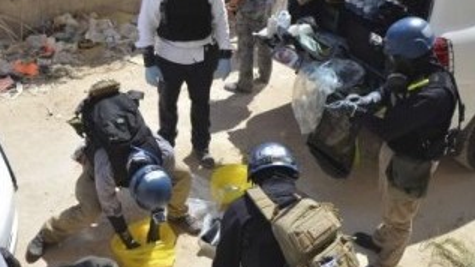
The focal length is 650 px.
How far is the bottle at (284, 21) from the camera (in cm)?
546.5
